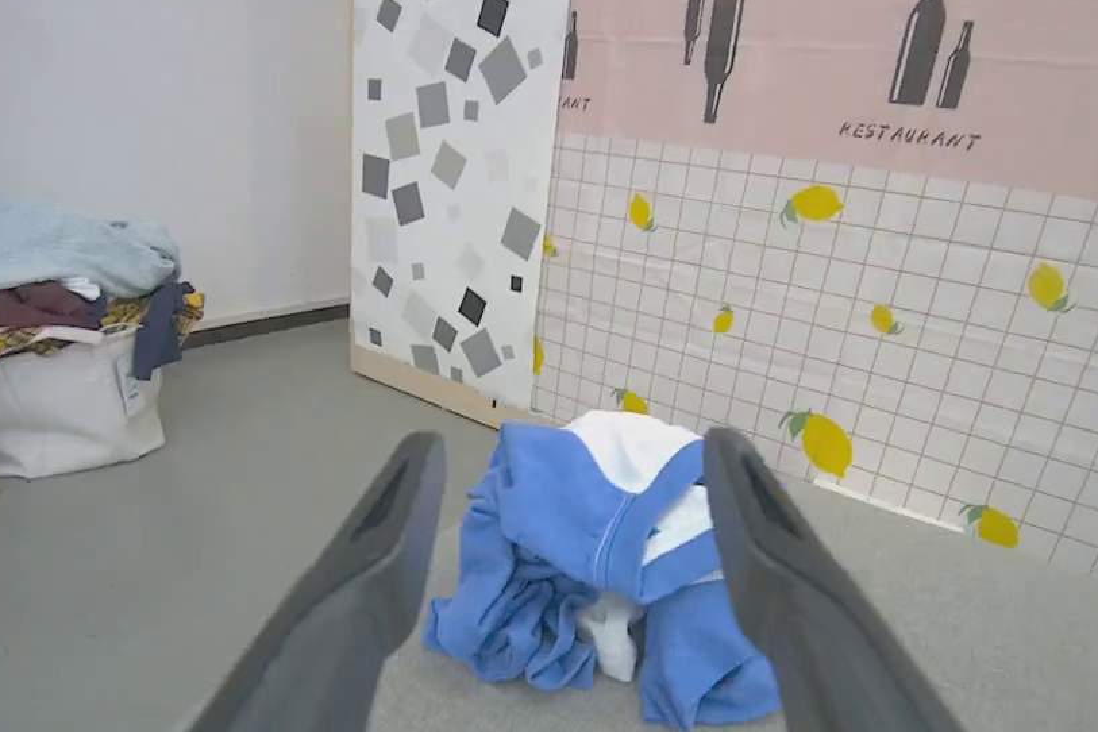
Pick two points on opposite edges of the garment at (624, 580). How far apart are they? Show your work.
Physical size: about 13.1 cm
Edge pixels: (601, 672), (664, 423)
Size in pixels = sqrt((664 - 601)^2 + (672 - 423)^2) = 257 px
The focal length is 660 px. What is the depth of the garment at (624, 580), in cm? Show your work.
Distance = focal length * physical size / size in pixels = 660 * 13.1 / 257 = 33.6 cm
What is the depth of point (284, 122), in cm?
164.5
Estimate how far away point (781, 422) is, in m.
1.061
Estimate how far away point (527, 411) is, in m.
1.327
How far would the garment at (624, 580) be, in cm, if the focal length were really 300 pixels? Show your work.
Distance = focal length * physical size / size in pixels = 300 * 13.1 / 257 = 15.3 cm
